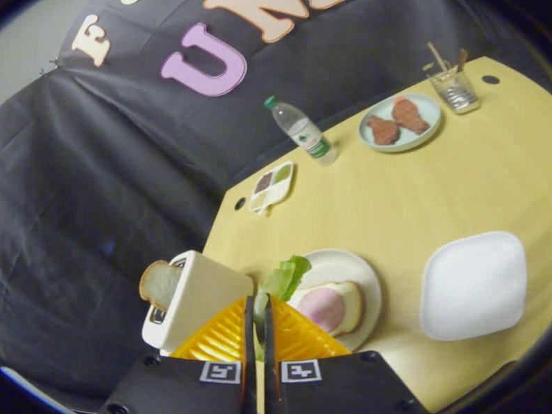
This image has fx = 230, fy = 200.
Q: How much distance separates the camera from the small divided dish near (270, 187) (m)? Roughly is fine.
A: 0.69 metres or so.
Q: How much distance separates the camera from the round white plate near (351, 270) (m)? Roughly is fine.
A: 0.33 metres or so.
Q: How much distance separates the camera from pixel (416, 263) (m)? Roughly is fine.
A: 0.27 metres or so.
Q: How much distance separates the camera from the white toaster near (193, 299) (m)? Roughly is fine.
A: 0.33 metres or so.
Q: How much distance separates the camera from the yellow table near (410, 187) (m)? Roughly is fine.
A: 0.36 metres or so.
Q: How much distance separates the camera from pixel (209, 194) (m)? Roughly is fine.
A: 1.08 metres or so.
